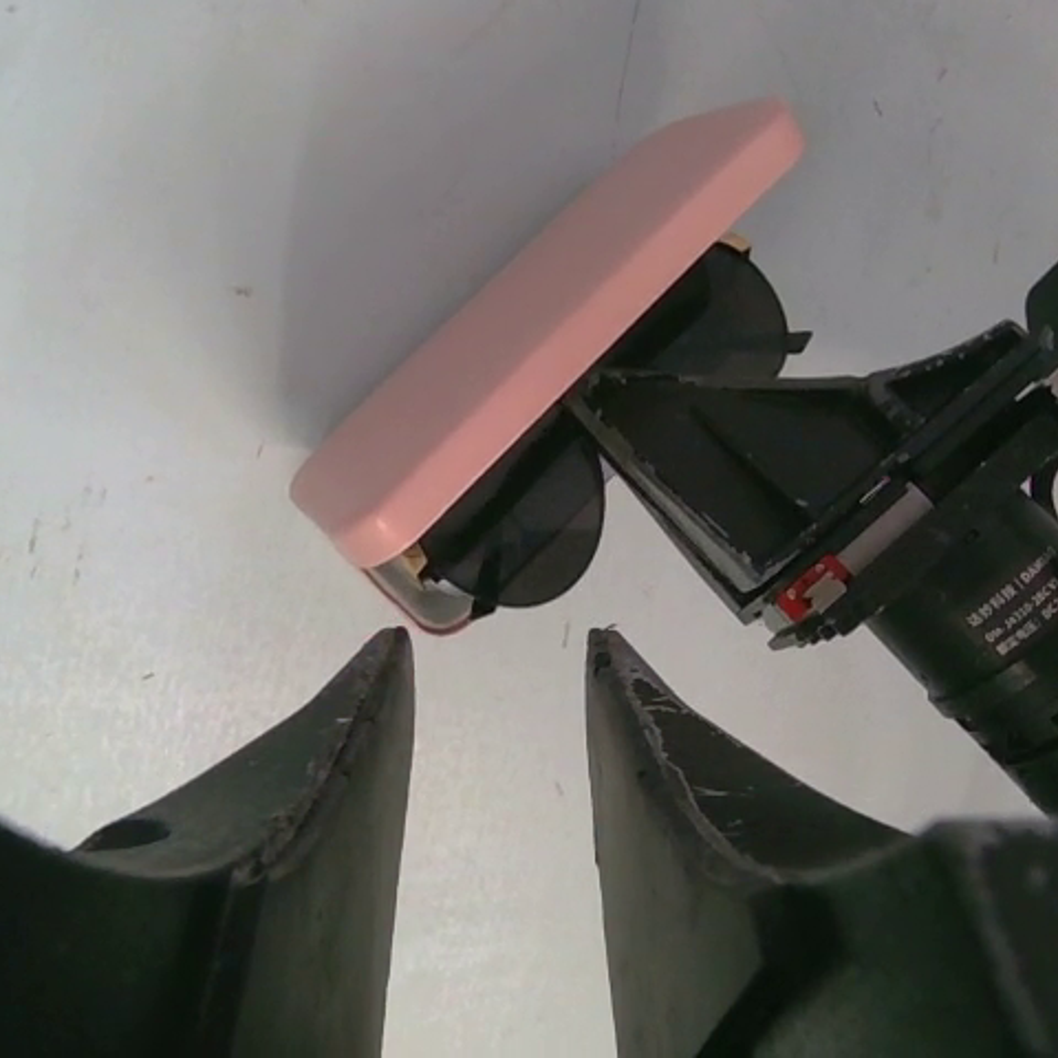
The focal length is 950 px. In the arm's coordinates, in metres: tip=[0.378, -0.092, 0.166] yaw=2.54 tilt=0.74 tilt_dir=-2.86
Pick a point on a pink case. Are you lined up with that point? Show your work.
Pink case: at (492, 369)
Where the gripper would land if it went straight down: (234, 446)
Offset right in the image ~ 0.046 m
Offset up in the image ~ 0.029 m
Image right, in the arm's axes = (cos(yaw), sin(yaw)) = (cos(2.54), sin(2.54)) = (-0.824, 0.566)
Image up, in the arm's axes = (-sin(yaw), cos(yaw)) = (-0.566, -0.824)
Move = offset right * image right + offset up * image up = 0.046 * (-0.824, 0.566) + 0.029 * (-0.566, -0.824) = (-0.054, 0.002) m
Goal = tip + move = (0.378, -0.092) + (-0.054, 0.002) = (0.324, -0.090) m
Length of the move = sqrt((-0.054)**2 + 0.002**2) = 0.054 m
Lined up (within 0.02 m)? 0.054 >= 0.02, so no
